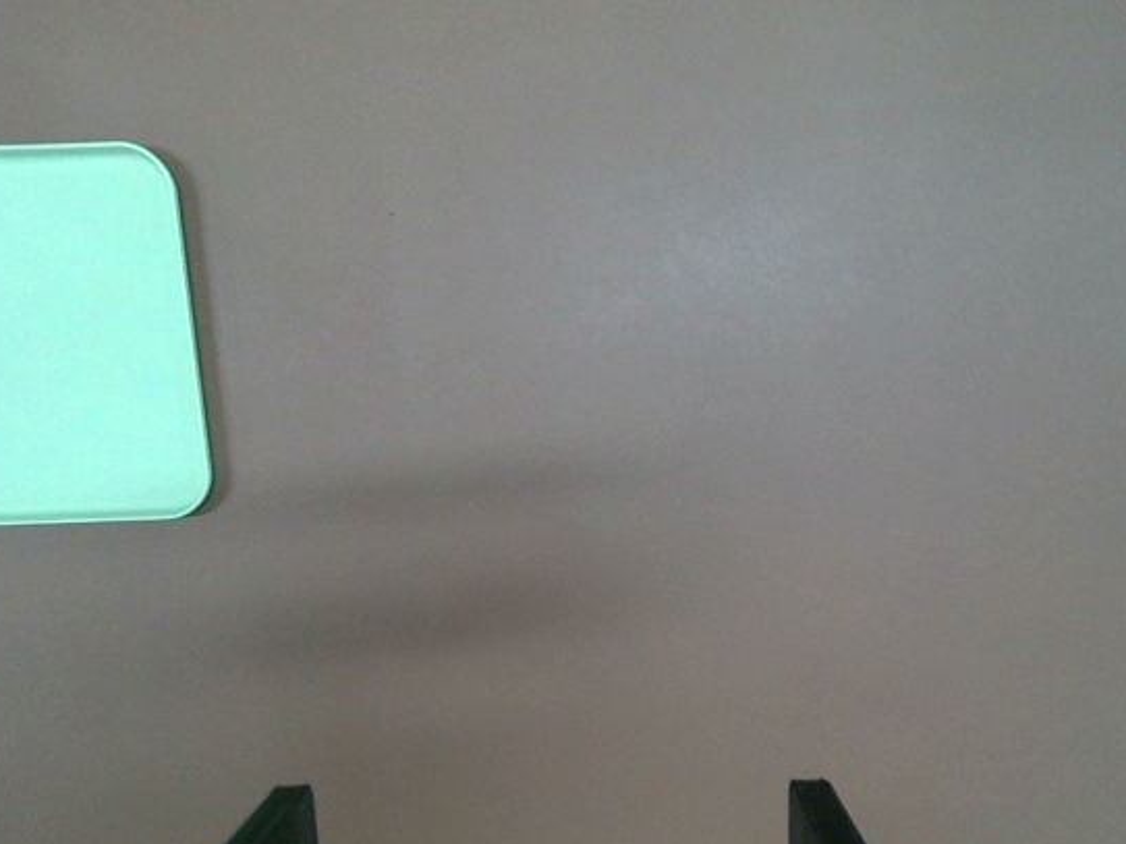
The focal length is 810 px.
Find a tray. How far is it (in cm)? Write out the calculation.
Pixel: (69, 363)
Opposite edges: (64, 146), (75, 521)
Apparent span = sqrt((75 - 64)^2 + (521 - 146)^2) = 375 px
Physical span ≈ 26.8 cm
Depth = focal length * physical span / apparent span = 810 * 26.8 / 375 = 57.9 cm
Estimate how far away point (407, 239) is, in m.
0.57
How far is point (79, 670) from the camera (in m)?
0.62
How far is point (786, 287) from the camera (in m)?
0.57
